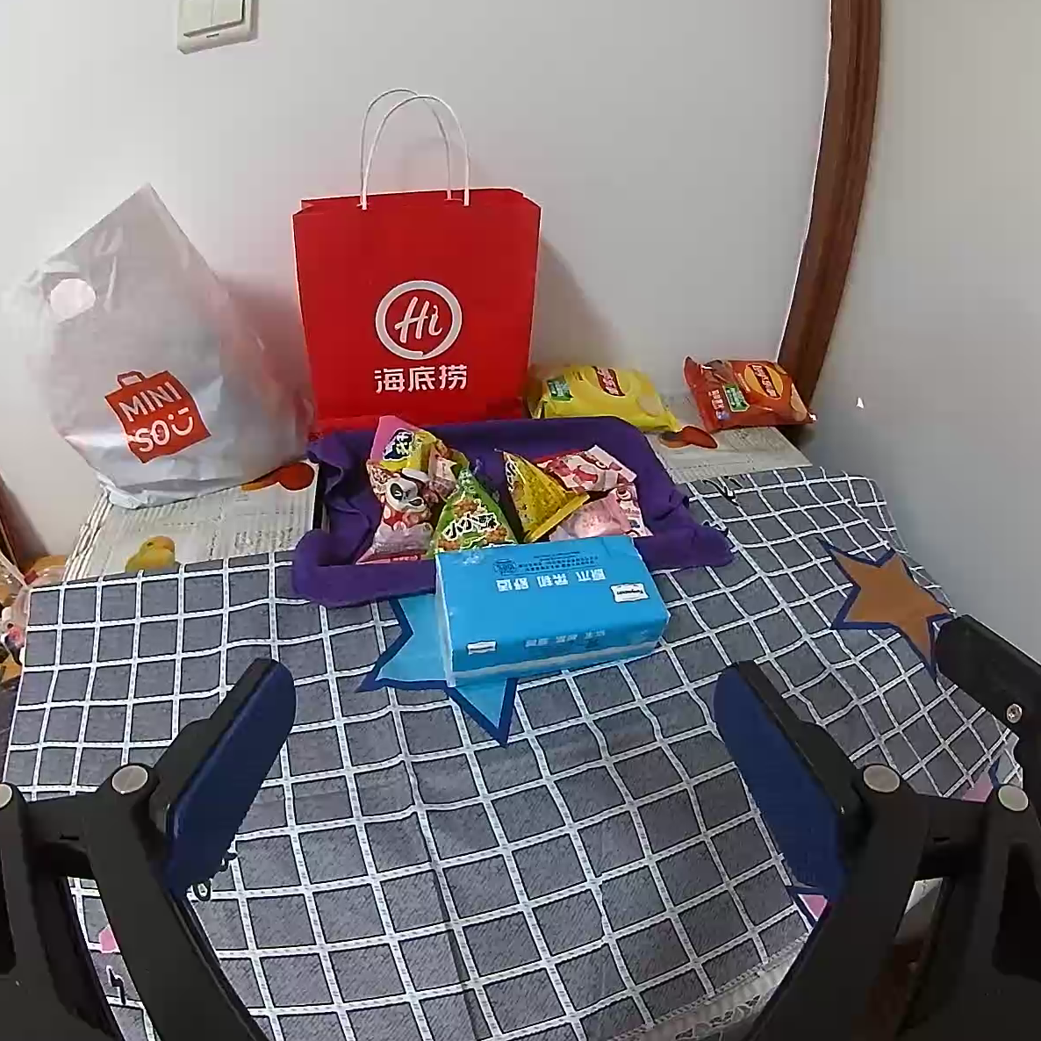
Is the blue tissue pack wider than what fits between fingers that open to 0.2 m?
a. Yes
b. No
b
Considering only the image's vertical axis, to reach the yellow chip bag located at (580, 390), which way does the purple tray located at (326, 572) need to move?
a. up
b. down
a
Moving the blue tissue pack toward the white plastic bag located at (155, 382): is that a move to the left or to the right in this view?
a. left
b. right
a
